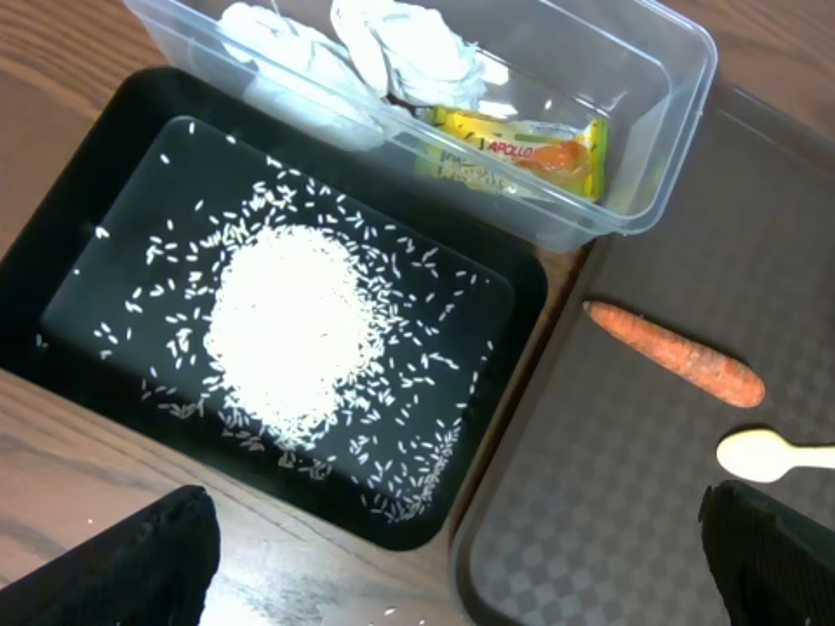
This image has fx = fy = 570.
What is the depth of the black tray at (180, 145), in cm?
32.1
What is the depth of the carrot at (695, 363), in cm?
39.5
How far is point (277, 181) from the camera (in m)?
0.358
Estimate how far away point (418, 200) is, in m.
0.357
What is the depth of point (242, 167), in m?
0.356
